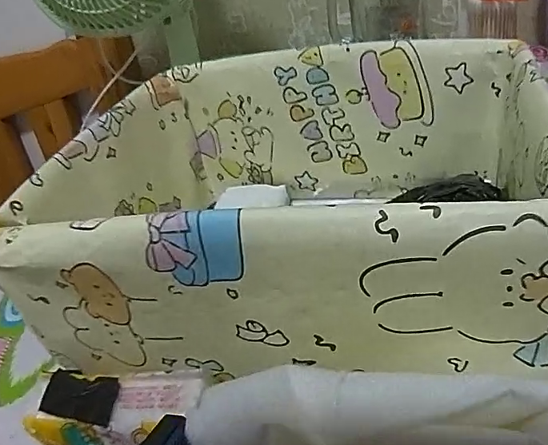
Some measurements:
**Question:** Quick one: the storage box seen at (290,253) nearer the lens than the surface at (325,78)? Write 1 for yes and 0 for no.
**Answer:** 1

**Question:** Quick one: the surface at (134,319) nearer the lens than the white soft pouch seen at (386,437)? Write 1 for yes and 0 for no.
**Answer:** 0

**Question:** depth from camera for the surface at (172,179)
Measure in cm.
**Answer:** 26.8

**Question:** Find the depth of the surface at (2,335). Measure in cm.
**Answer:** 27.9

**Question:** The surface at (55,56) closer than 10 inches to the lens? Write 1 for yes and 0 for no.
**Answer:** 0

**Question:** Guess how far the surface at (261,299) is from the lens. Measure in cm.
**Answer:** 12.6

